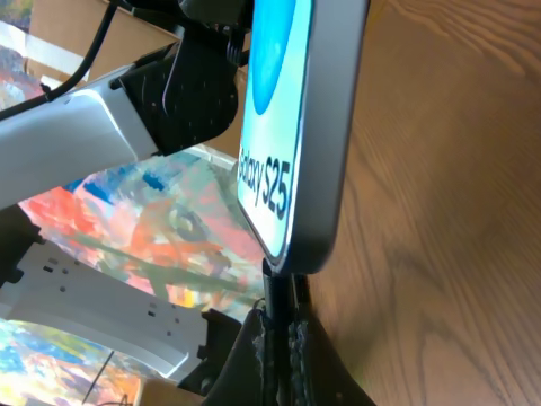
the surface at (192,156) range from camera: 91.4cm.
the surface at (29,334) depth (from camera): 133.8cm.
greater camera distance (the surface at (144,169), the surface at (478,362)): The surface at (144,169).
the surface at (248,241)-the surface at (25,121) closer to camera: The surface at (25,121).
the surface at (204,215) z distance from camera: 102.4cm.
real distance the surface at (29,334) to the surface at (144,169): 90.1cm.
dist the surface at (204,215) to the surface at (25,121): 79.9cm.
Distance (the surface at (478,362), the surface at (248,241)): 83.5cm.
